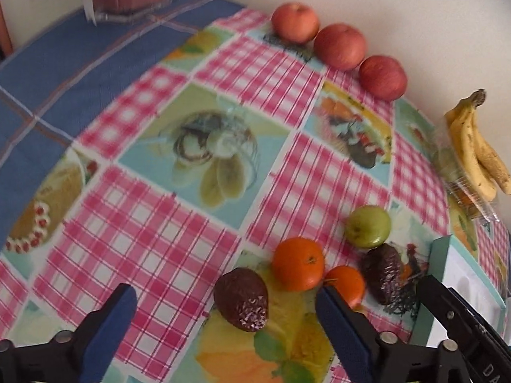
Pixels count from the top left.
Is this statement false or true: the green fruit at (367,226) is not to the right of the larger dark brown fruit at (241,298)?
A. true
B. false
B
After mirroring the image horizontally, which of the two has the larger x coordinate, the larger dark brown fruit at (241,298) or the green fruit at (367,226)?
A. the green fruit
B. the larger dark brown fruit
B
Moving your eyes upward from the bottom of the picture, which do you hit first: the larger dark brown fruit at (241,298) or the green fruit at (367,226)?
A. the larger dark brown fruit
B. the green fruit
A
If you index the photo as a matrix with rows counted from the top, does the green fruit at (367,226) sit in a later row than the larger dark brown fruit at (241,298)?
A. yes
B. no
B
